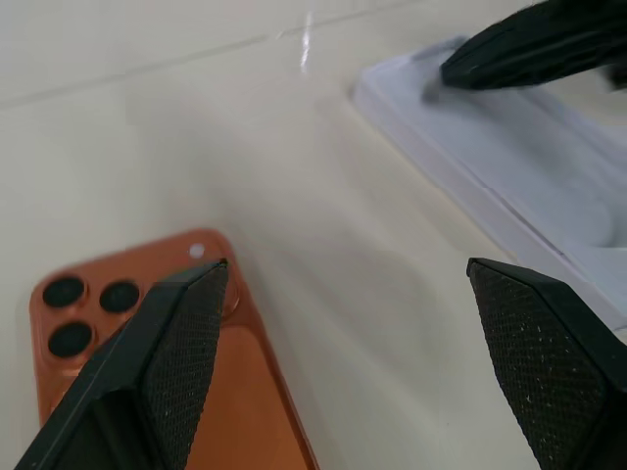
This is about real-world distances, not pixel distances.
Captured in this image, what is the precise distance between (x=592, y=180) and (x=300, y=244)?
16.7 cm

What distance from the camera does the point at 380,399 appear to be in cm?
14.0

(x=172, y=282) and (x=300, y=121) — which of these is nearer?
(x=172, y=282)

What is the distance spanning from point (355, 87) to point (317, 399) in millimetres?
183

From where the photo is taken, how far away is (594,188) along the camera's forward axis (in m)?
0.207

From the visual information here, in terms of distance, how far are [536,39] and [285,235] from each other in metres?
0.142

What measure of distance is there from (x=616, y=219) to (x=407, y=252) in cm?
11.5

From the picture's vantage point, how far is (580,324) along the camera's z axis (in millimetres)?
65

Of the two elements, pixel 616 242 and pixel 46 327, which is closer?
pixel 46 327

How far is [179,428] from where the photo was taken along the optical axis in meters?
0.068

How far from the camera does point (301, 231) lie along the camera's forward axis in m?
0.180

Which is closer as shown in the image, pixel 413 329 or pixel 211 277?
pixel 211 277

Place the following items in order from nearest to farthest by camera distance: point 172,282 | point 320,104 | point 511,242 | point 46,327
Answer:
1. point 172,282
2. point 46,327
3. point 511,242
4. point 320,104

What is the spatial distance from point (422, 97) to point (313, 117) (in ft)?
0.228

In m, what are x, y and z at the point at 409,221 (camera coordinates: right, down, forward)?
(0.046, -0.007, 0.188)

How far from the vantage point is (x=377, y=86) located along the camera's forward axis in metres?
0.235

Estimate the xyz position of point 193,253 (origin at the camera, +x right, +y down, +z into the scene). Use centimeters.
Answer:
(-5.0, 0.7, 16.2)

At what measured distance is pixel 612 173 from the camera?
0.215 meters

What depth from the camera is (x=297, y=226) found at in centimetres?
18.2

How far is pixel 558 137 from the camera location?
0.744 ft

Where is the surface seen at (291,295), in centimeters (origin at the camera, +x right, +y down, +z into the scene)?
(-0.9, 2.5, 16.3)

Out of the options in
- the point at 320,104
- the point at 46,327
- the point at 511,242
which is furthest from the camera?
the point at 320,104
